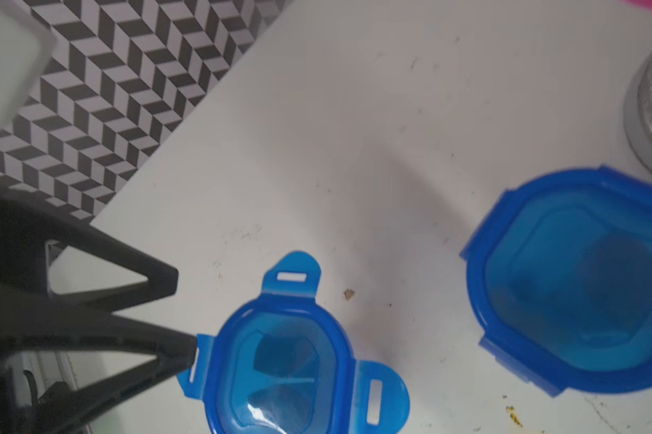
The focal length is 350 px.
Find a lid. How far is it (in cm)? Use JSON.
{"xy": [600, 273], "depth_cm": 13.9}
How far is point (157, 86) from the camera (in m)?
0.456
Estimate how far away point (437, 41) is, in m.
0.357
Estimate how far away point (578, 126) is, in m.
0.289
